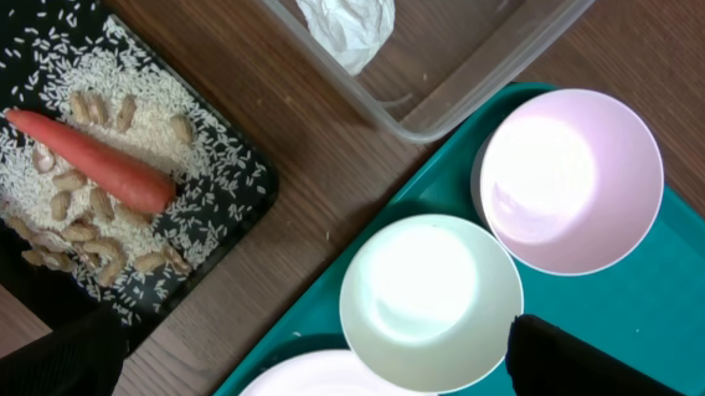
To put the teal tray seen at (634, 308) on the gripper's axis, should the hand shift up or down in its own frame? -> In the end effector's frame, the vertical direction toward the teal tray seen at (634, 308) is down.
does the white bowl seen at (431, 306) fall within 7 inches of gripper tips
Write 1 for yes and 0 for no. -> 0
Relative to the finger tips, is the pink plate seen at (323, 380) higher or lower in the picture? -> The pink plate seen at (323, 380) is lower in the picture.
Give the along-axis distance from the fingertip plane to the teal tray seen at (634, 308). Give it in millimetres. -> 165 millimetres from the fingertips.
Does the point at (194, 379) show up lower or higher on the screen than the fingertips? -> The point at (194, 379) is lower in the picture.
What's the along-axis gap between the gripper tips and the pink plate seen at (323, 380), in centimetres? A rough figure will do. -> 14 centimetres or so.
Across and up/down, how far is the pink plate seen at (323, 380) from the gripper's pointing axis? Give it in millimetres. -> To center the pink plate seen at (323, 380) on the tool axis, the gripper moves 5 millimetres to the right and 194 millimetres down.
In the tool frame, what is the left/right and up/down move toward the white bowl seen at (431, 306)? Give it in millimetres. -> It's 84 millimetres to the right and 138 millimetres down in the gripper's frame.
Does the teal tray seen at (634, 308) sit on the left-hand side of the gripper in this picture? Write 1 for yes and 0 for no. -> 0
